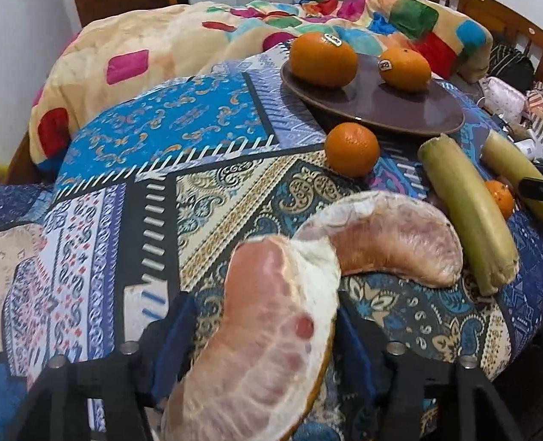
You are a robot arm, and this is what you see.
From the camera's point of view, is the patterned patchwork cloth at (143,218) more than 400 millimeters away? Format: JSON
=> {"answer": false}
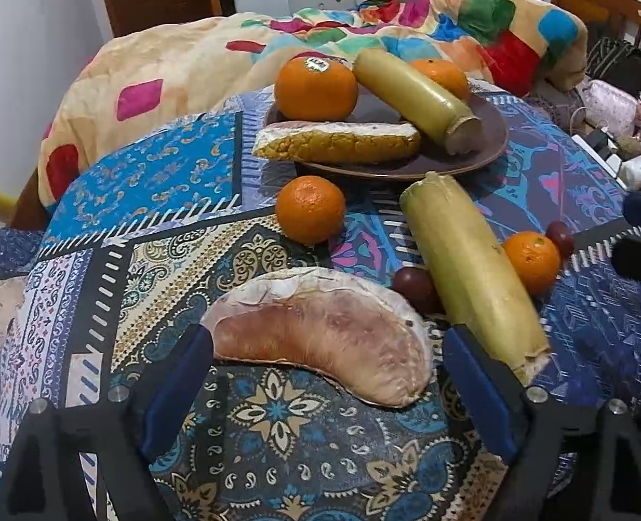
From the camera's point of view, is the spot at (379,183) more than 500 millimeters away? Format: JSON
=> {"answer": false}
